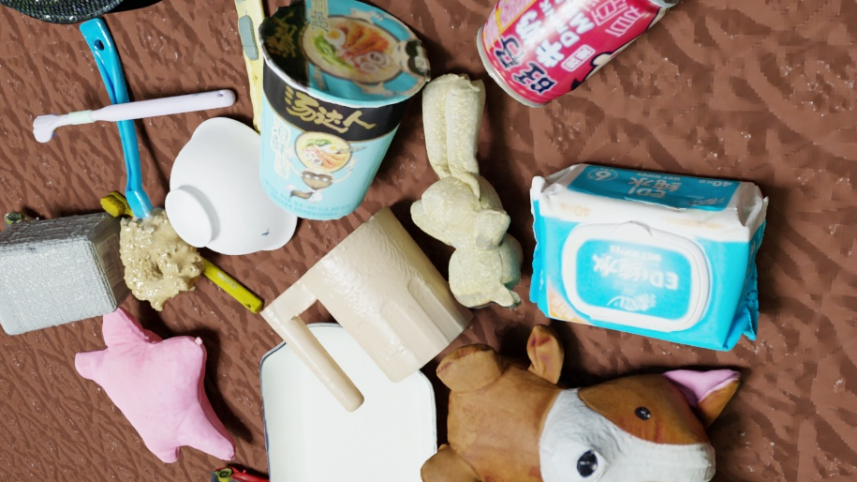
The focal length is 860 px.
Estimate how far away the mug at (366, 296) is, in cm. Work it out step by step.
Opposite edges: (307, 367), (432, 264)
Actual size parallel to the image plane ≈ 12.0 cm
Size in the image = √((432 − 307)² + (367 − 264)²) = 162 px
Distance from the camera = focal length × actual size / size in the image = 860 × 12.0 / 162 = 63.7 cm
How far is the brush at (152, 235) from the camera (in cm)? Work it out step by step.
Opposite edges: (80, 23), (189, 291)
Actual size parallel to the image plane ≈ 25.2 cm
Size in the image = √((189 − 80)² + (291 − 23)²) = 289 px
Distance from the camera = focal length × actual size / size in the image = 860 × 25.2 / 289 = 75.0 cm
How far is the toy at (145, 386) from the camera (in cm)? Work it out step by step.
Opposite edges: (102, 316), (233, 458)
Actual size parallel to the image plane ≈ 19.4 cm
Size in the image = √((233 − 102)² + (458 − 316)²) = 193 px
Distance from the camera = focal length × actual size / size in the image = 860 × 19.4 / 193 = 86.4 cm
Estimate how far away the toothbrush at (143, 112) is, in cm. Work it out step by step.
Opposite edges: (32, 131), (236, 96)
Actual size parallel to the image plane ≈ 16.9 cm
Size in the image = √((236 − 32)² + (131 − 96)²) = 207 px
Distance from the camera = focal length × actual size / size in the image = 860 × 16.9 / 207 = 70.2 cm
